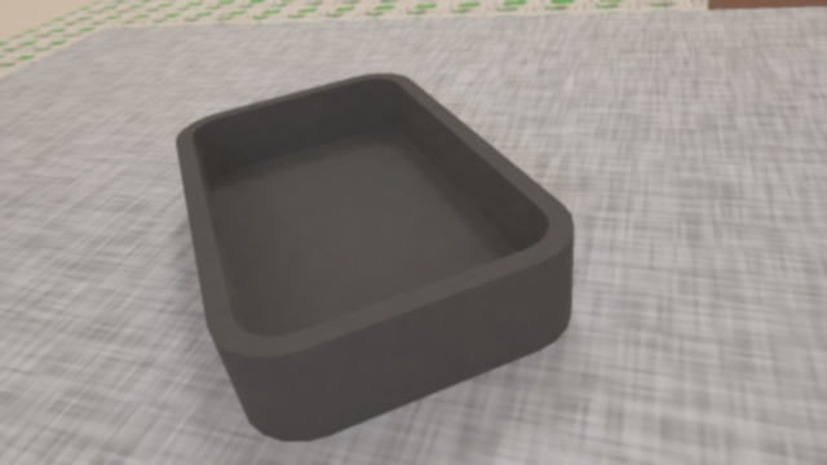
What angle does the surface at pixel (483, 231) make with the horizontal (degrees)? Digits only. 0
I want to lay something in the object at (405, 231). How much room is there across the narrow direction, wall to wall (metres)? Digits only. 0.12
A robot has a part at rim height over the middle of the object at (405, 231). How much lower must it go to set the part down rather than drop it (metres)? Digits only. 0.03
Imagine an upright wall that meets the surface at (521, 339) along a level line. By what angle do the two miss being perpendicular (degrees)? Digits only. 90
